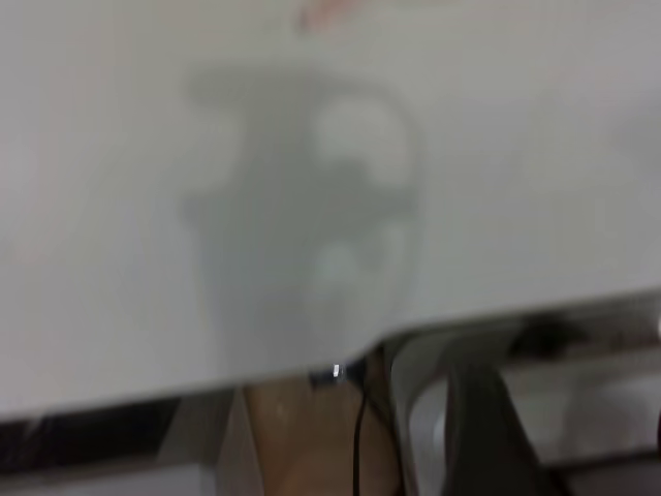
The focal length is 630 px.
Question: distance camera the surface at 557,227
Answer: Somewhere near 47.8 cm.

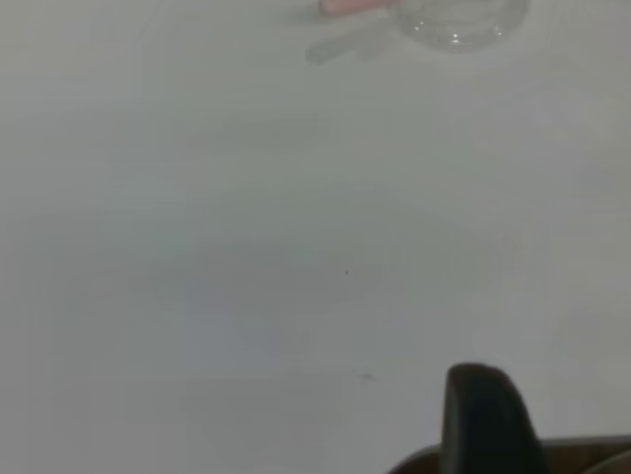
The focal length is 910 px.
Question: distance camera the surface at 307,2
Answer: Somewhere near 56.8 cm.

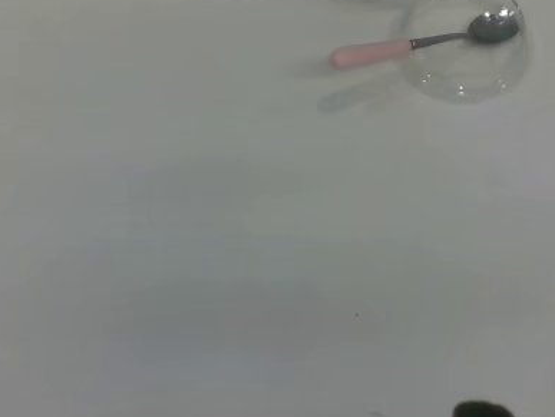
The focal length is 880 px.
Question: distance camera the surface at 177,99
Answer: Somewhere near 56.4 cm.

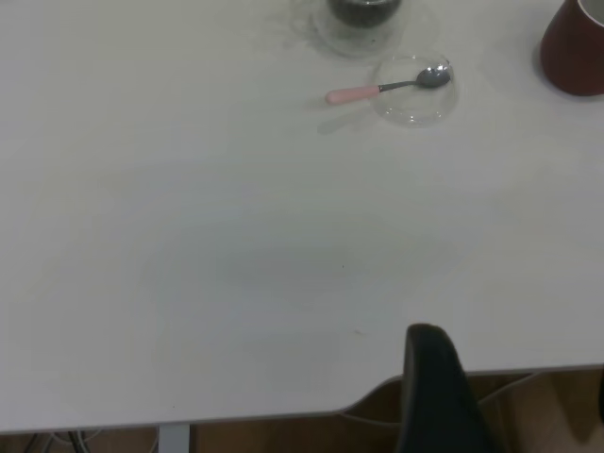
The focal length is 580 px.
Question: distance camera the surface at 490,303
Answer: Somewhere near 48.3 cm.

